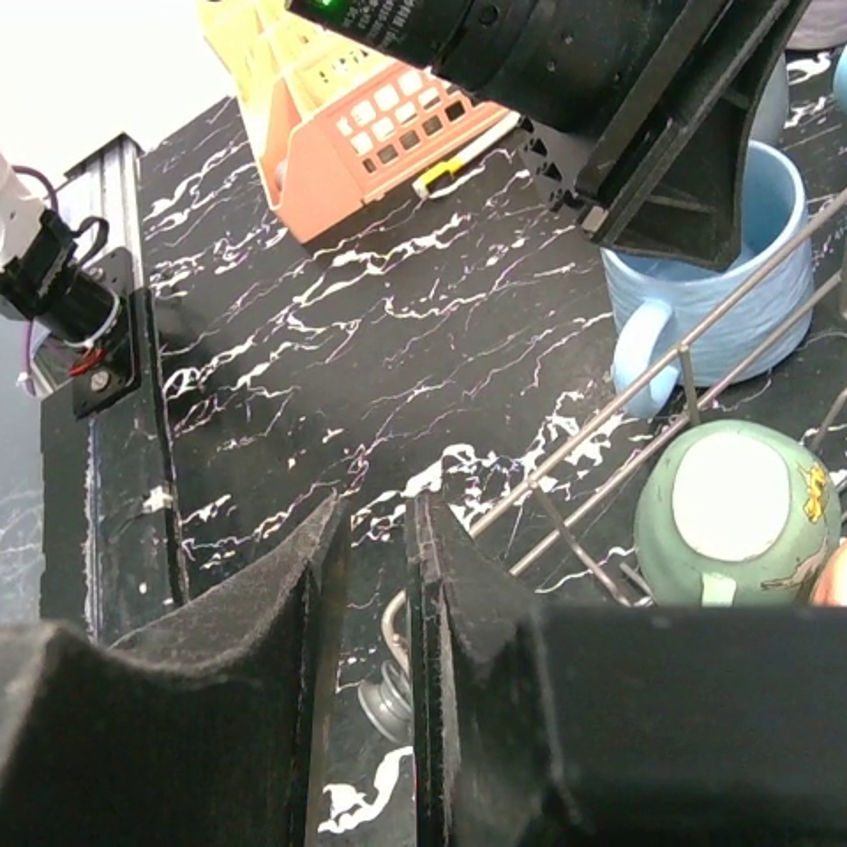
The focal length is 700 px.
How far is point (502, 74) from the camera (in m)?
0.219
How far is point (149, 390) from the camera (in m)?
0.584
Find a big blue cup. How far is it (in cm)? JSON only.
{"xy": [659, 295], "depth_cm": 32.3}
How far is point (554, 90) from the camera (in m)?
0.223
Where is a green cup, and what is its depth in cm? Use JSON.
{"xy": [738, 519], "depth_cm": 26.2}
